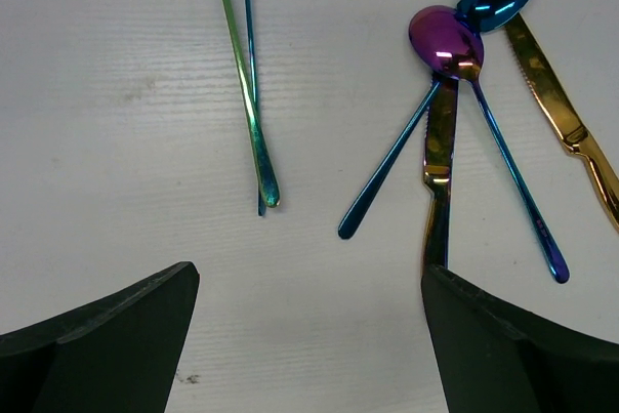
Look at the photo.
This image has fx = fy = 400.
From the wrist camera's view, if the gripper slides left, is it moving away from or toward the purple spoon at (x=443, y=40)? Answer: away from
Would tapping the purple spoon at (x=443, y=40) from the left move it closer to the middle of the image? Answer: no
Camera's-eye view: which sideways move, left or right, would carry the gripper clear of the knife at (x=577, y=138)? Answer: left
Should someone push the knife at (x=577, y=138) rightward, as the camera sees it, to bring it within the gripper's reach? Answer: no
